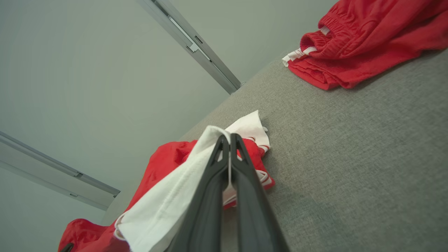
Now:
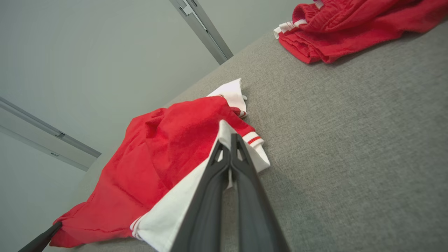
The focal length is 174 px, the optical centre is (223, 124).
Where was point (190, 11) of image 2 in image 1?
[196, 48]
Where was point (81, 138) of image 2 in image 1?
[98, 176]
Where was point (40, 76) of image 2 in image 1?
[61, 120]
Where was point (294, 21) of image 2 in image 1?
[302, 49]
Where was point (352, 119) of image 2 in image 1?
[390, 147]
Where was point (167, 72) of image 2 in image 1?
[179, 106]
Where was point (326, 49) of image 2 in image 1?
[343, 75]
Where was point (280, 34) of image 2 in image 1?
[289, 62]
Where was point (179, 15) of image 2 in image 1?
[185, 52]
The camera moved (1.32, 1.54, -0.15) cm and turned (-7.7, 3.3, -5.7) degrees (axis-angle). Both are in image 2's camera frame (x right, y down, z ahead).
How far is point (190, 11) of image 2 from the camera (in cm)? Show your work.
Match in image 1: (196, 48)
Lens distortion: small
Corrected for the turn = (196, 48) rotated by (7.7, -3.3, 5.7) degrees = (193, 14)
Parallax in x = 193 - 190 = 3 px, too small to triangulate
Depth ~ 55.6 cm
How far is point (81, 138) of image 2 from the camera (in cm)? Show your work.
Match in image 1: (98, 176)
Lens distortion: small
Corrected for the turn = (98, 176) rotated by (7.7, -3.3, 5.7) degrees = (82, 140)
Parallax in y = 140 - 138 = 2 px, too small to triangulate
Depth ~ 83.2 cm
